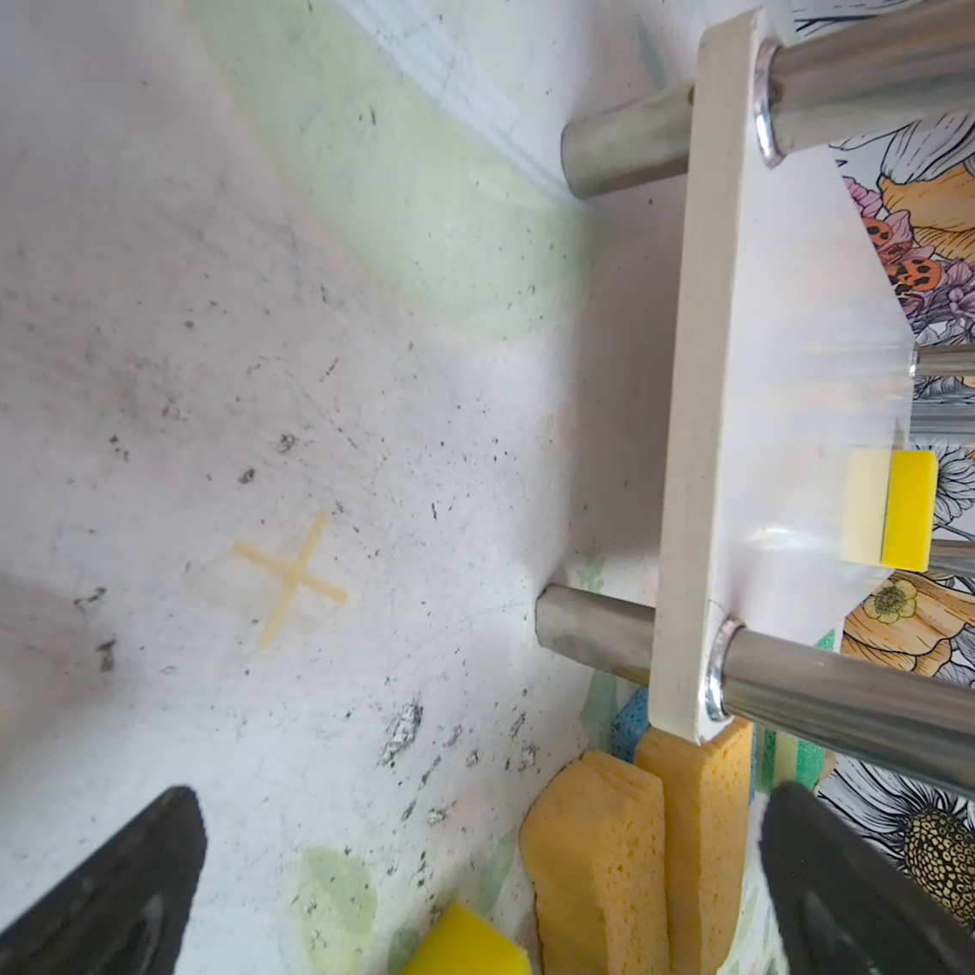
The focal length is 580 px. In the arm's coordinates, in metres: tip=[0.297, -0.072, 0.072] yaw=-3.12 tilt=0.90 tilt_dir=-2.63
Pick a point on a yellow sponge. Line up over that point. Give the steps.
Yellow sponge: at (595, 823)
Going straight down, the gripper lands at: (280, 706)
Error right in the image ~ 0.107 m
Error up in the image ~ -0.069 m
Image right, in the arm's axes = (cos(yaw), sin(yaw)) = (cos(-3.12), sin(-3.12)) = (-1.000, -0.022)
Image up, in the arm's axes = (-sin(yaw), cos(yaw)) = (0.022, -1.000)
Move = error right * image right + error up * image up = 0.107 * (-1.000, -0.022) + (-0.069) * (0.022, -1.000) = (-0.109, 0.067) m
Goal = tip + move = (0.297, -0.072) + (-0.109, 0.067) = (0.188, -0.005) m
Distance to move = sqrt((-0.109)**2 + 0.067**2) = 0.128 m
Lined up before the move (within 0.02 m)? 0.128 >= 0.02, so no
